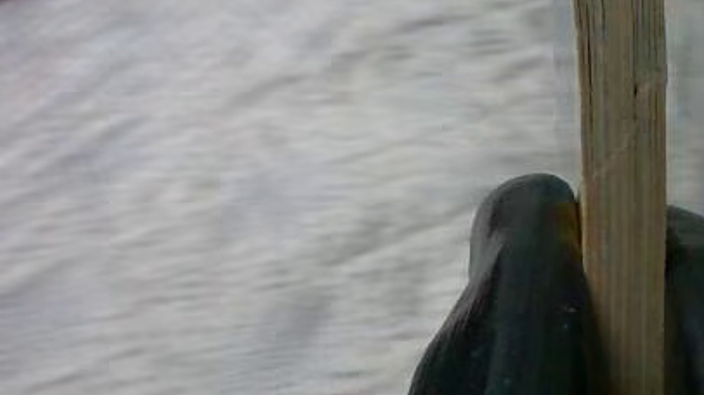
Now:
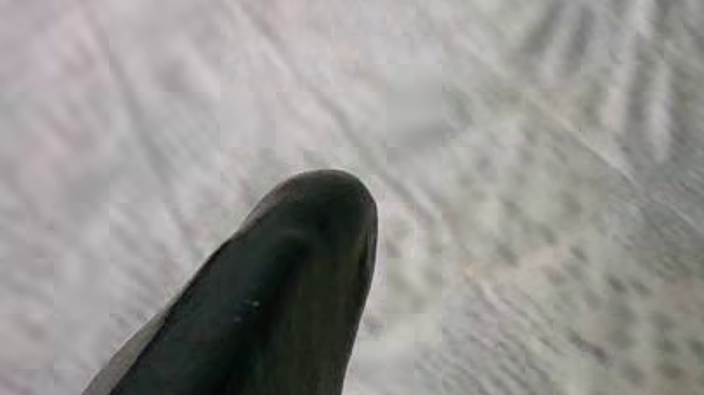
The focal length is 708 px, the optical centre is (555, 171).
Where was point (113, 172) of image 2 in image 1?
[231, 208]
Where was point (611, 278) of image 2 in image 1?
hidden
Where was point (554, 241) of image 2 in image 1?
hidden
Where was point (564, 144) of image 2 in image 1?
hidden
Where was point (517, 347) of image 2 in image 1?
hidden
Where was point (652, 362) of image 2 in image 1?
hidden
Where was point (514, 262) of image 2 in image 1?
hidden
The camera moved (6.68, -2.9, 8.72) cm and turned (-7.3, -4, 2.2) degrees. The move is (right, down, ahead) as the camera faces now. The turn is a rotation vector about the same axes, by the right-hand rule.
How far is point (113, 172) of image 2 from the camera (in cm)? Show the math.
Match in image 1: (231, 208)
Lens distortion: small
With the camera's turn undone = (231, 208) rotated by (7.3, 4, -2.2) degrees = (289, 129)
Shift in x = 289 - 113 = 176 px
Pixels from centre = 289 - 555 = -266 px
Depth = (focal length × move right - pixels from centre × move ahead) / shift = (708 × 6.68 - (-266) × 8.72) / 176 = (4729.44 - (-2319.52)) / 176 = 7048.96 / 176 = 40.1 cm
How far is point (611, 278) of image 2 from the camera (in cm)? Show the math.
Match in image 1: hidden, so can't triangulate
Estimated depth ≈ 31.9 cm
